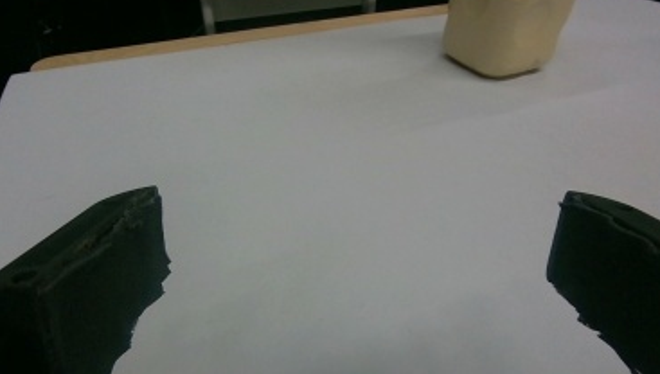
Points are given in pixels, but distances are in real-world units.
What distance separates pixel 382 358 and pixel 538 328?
0.230 feet

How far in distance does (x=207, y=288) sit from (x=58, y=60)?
0.40m

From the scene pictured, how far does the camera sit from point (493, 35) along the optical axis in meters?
0.33

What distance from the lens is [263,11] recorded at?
1.69 meters

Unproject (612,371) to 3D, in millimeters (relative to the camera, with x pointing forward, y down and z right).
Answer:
(155, 73, 111)

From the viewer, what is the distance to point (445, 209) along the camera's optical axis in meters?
0.23

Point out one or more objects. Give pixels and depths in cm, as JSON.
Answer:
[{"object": "cup", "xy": [513, 22], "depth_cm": 31.9}]

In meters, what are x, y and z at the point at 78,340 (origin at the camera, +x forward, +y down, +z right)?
(0.059, 0.024, -0.039)

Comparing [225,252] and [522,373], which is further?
[225,252]

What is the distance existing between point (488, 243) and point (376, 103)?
15.6 cm

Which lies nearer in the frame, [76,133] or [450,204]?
[450,204]

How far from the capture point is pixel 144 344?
15.8 centimetres

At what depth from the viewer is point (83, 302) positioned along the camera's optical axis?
6.0 cm

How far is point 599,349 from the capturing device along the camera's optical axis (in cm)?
16.2

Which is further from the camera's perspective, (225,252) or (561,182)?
(561,182)

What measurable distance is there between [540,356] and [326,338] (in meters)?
0.09

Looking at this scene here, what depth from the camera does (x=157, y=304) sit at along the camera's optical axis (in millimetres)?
172

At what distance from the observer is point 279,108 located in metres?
0.31
